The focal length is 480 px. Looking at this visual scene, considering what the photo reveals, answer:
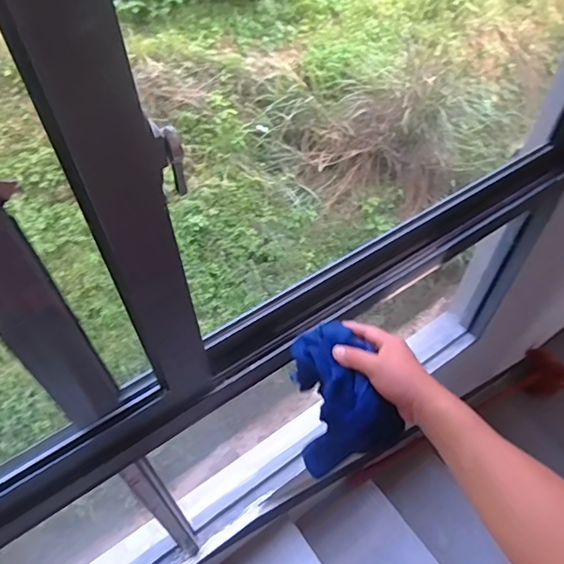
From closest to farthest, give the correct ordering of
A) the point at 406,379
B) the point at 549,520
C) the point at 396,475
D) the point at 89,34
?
the point at 89,34, the point at 549,520, the point at 406,379, the point at 396,475

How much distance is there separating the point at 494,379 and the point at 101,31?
227.5 centimetres

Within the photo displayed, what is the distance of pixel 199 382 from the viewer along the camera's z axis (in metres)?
0.606

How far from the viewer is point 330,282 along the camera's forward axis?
771 millimetres

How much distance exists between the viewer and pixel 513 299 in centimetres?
215.0

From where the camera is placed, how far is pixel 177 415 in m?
0.622

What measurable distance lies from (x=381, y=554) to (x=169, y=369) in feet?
3.746

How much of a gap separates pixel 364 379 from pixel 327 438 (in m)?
0.089

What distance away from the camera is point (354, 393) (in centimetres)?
52.4

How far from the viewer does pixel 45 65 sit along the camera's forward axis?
28.0cm

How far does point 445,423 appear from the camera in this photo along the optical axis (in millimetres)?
473

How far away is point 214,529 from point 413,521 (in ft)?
2.101

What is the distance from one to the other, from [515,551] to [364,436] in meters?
0.176

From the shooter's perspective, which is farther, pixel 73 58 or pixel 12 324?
pixel 12 324

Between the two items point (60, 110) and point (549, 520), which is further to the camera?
point (549, 520)

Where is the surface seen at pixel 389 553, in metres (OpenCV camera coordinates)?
(0.310, 0.781, 1.369)

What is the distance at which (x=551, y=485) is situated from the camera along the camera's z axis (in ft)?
1.336

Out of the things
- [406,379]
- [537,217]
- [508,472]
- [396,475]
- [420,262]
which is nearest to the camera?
[508,472]

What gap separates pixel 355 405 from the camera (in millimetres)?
521

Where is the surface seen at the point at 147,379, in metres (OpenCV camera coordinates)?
(-0.171, 0.125, 0.608)

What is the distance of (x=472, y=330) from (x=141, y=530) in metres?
1.034

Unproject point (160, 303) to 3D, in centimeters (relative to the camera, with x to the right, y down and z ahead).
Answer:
(-12.1, 2.2, 47.4)

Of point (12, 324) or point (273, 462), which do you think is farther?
point (273, 462)
